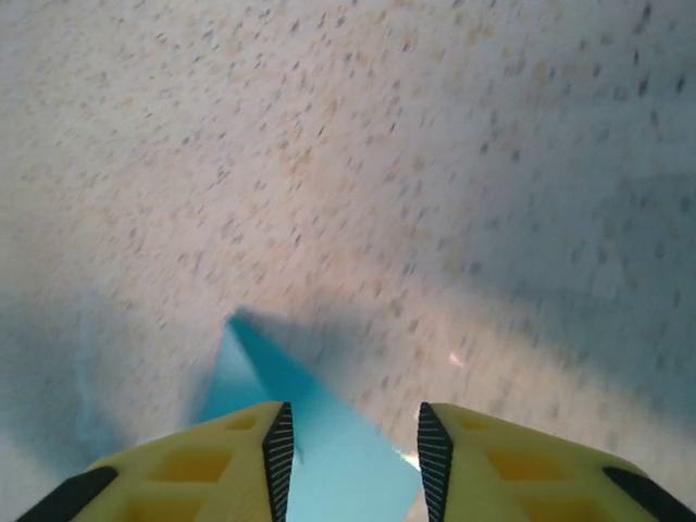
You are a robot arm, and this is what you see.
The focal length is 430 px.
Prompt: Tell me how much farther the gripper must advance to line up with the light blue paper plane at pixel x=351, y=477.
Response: 3cm from the fingertips.

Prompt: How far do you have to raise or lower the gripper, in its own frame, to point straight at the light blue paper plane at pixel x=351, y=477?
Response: Move 6cm down.

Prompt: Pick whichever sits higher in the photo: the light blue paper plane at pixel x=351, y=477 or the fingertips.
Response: In the photo, the fingertips appear higher than the light blue paper plane at pixel x=351, y=477.

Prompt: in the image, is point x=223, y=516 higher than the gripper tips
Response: No.

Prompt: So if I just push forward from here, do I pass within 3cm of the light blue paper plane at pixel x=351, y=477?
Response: No.

